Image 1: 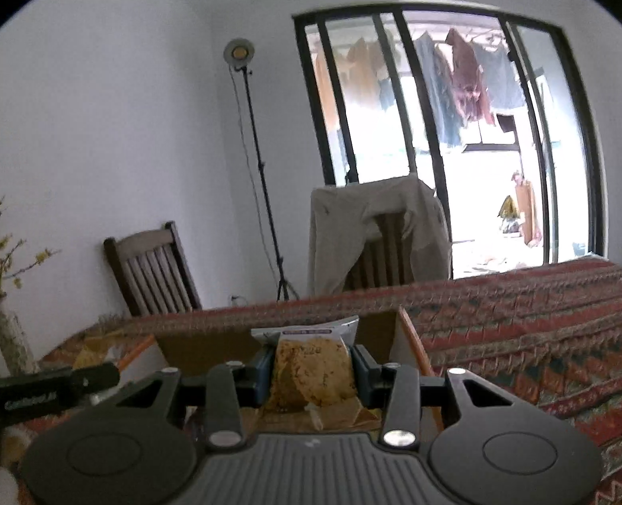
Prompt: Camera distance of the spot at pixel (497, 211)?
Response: 315.0 centimeters

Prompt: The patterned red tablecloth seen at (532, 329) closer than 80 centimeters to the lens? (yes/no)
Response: yes

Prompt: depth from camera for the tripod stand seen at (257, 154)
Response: 165.0 centimeters

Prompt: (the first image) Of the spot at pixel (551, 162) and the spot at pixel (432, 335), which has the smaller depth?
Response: the spot at pixel (432, 335)

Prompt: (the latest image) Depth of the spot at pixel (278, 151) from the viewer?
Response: 181.7 centimeters

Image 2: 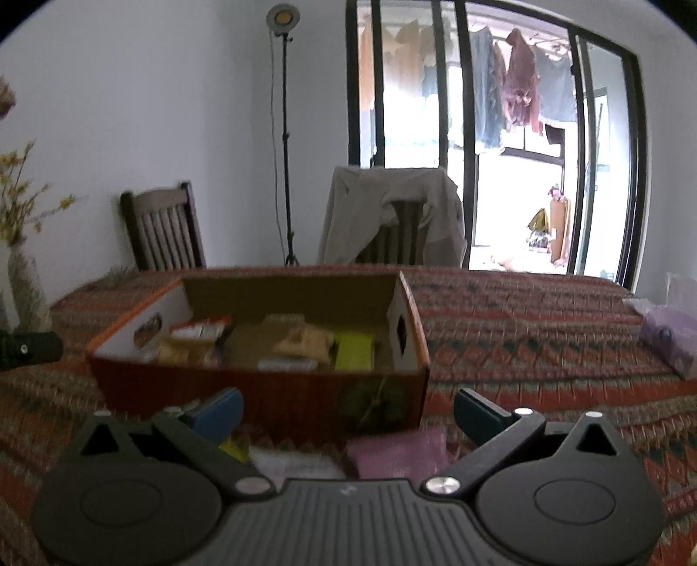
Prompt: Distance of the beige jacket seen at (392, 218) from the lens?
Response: 116.0 centimeters

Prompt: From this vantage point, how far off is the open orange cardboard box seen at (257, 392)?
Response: 23.9 centimeters

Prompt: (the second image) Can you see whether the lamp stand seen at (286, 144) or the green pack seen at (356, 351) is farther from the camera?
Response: the lamp stand

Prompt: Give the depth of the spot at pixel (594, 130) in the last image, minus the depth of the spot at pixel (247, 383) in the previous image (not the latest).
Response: 144.3 centimeters

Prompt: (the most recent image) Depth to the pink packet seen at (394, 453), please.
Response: 21.6 centimeters

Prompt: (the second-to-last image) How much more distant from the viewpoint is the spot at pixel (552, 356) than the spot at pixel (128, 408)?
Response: 18.8 centimeters

